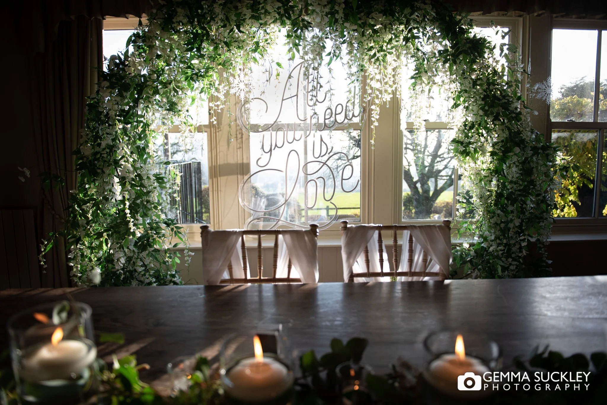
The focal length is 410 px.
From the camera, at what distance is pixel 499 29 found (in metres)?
2.26

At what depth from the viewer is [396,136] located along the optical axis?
3.04 metres

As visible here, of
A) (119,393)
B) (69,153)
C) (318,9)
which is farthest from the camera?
(69,153)

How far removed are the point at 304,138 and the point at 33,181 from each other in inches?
71.5

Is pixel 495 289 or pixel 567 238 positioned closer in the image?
pixel 495 289

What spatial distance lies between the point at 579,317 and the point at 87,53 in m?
2.89

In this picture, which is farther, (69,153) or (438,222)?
(438,222)

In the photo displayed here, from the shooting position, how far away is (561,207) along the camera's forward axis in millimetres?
3090

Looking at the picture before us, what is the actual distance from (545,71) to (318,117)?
1.66 metres

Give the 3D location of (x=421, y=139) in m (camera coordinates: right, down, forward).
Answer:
(0.88, -0.47, 3.08)

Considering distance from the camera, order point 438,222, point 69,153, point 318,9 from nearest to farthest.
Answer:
point 318,9
point 69,153
point 438,222

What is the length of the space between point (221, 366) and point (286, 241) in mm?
1135

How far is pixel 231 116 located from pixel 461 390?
8.13ft

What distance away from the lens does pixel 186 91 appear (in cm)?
227

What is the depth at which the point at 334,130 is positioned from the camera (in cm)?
300

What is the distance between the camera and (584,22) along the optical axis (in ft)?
9.78

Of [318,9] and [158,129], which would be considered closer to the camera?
[318,9]

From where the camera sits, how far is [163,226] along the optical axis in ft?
9.91

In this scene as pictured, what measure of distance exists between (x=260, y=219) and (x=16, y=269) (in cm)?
162

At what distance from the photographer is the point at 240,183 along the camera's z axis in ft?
9.86

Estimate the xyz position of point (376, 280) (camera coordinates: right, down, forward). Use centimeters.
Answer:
(38, 40, 215)

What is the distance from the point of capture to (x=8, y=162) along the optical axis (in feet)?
8.82

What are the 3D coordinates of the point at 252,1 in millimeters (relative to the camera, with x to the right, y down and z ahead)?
(-255, -1009, 2072)
